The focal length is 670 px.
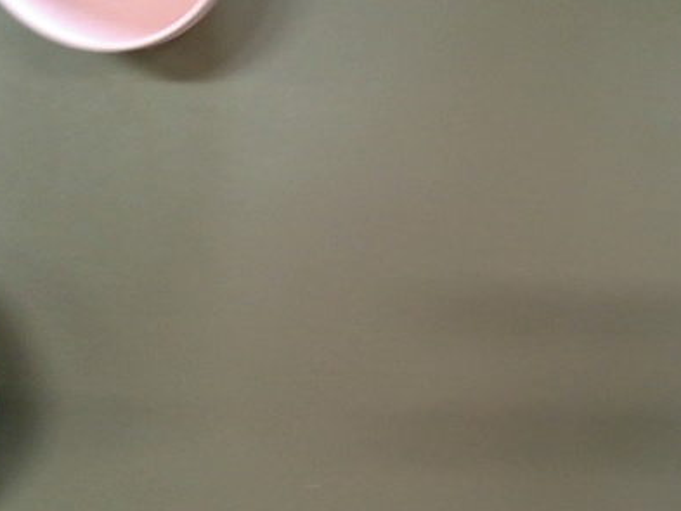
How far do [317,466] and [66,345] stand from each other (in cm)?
17.7

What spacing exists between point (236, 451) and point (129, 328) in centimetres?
10.4

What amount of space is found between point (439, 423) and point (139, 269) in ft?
0.693

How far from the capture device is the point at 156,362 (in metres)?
0.438

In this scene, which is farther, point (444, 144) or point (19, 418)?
point (19, 418)

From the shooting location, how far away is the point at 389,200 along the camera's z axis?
412 mm

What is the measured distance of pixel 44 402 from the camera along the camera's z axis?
449 millimetres

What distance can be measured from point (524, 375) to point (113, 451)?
0.272 meters

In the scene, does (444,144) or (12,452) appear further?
(12,452)

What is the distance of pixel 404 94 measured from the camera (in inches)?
15.93

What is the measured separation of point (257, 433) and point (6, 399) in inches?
6.38

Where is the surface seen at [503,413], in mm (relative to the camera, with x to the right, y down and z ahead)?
(105, 102, 418)

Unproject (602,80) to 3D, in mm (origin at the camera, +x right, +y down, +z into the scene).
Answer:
(155, -104, 391)

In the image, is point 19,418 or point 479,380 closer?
point 479,380

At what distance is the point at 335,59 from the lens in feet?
1.335

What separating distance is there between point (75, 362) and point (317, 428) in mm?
159

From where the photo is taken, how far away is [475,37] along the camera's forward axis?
1.303 ft

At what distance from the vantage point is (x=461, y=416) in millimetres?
422

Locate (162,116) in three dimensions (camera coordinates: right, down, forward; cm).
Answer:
(-10.4, -8.1, 42.1)

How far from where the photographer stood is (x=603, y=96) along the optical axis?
39.2cm

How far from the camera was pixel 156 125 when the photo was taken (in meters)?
0.422
